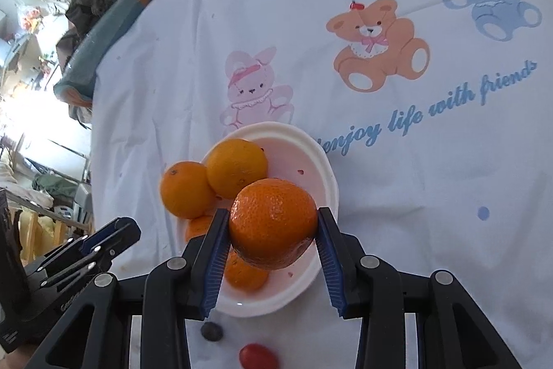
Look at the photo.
Of the red fruit seen at (259, 361) and the mandarin seen at (273, 223), is the mandarin seen at (273, 223) the one that isn't nearer the camera?
no

Dragging both straight at the camera, does the dark small fruit seen at (213, 333) reach it after the mandarin seen at (273, 223)?
yes

